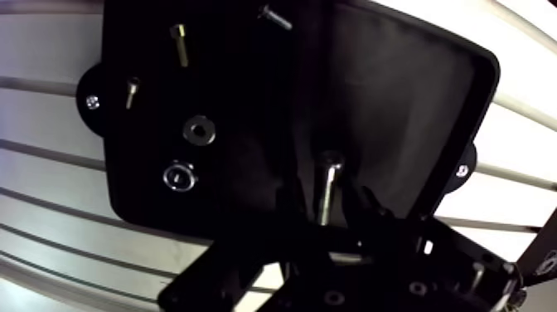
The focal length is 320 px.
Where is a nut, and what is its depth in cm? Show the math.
Location: (199, 130)
Endpoints: (183, 130), (215, 130)
Apparent size = 215 - 183 = 32 px
Real size ≈ 1.7 cm
Distance = focal length * real size / apparent size = 320 * 1.7 / 32 = 17.0 cm
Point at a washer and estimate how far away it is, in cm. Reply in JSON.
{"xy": [178, 176], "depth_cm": 17.5}
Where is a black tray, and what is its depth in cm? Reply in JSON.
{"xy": [398, 108], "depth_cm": 15.8}
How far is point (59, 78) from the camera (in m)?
0.154
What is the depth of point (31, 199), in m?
0.206
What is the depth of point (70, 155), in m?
0.185
